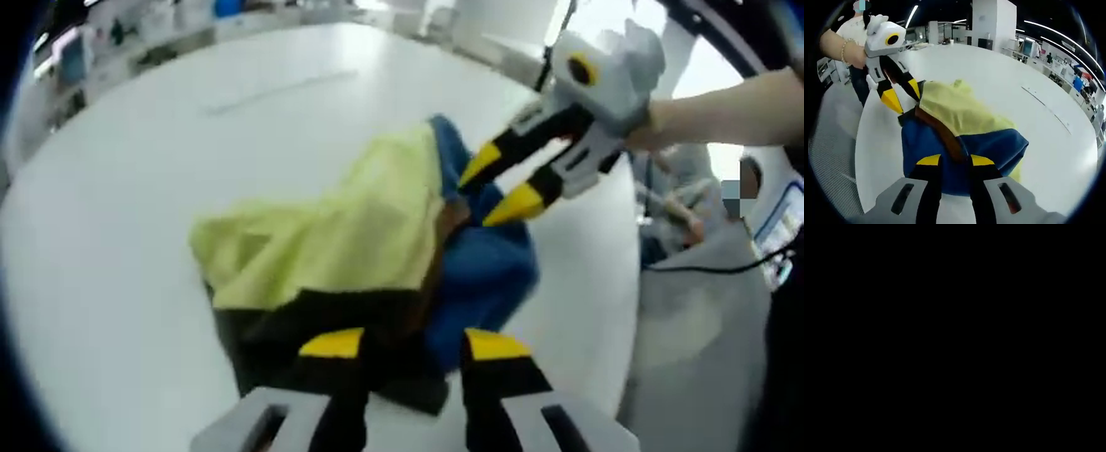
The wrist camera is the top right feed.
(1) When you look at this photo, can you tell me which of the two, the surface at (973,67) or the surface at (949,135), is positioned farther away from the camera that took it?
Solution: the surface at (973,67)
(2) i need the depth for the garment near (962,120)
(Unit: mm) No need to be exact. Don't use digits.
Solution: one hundred thirty-one millimetres
(3) Give me the range from the camera to the surface at (911,35). (Unit: mm) No need to be exact. Don't use digits.
Solution: four thousand three hundred nineteen millimetres
(4) depth from camera for the surface at (890,160)
(Unit: mm) No need to be exact. Don't use digits.
Solution: one hundred thirty-two millimetres
(5) In terms of distance from the camera, does the surface at (999,70) exceed the surface at (972,39)? Answer yes or no.
Solution: no
